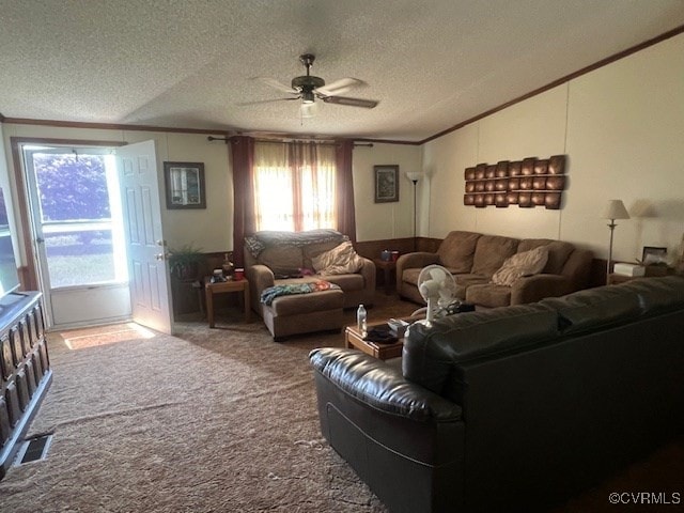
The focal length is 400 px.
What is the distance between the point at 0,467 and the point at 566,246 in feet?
15.5

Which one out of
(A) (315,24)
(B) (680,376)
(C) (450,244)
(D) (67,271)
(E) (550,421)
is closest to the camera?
(E) (550,421)

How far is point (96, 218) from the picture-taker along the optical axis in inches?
177

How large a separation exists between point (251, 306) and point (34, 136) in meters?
2.84

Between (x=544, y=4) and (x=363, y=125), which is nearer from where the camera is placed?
(x=544, y=4)

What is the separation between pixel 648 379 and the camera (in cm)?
188

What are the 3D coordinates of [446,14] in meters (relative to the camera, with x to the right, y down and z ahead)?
(0.72, -1.68, 2.76)

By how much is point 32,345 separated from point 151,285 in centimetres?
153

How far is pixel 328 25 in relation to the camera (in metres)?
2.72

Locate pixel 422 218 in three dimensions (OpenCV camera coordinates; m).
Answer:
(1.28, -0.60, 6.32)

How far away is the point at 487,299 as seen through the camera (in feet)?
12.9

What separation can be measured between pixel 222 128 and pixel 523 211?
3.73 metres

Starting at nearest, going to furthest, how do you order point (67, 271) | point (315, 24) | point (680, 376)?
point (680, 376)
point (315, 24)
point (67, 271)

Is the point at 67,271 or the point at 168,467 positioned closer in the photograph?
the point at 168,467

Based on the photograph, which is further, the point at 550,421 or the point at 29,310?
the point at 29,310

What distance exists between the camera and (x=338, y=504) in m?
1.81

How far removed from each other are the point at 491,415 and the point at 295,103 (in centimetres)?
367

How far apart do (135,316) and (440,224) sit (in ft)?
14.0

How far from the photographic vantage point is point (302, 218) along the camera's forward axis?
5465mm

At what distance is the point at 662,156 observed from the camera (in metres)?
3.47

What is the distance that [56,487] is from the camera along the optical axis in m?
1.97

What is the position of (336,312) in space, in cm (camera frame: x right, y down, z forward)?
(-6, 57, 401)

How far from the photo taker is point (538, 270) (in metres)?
3.98
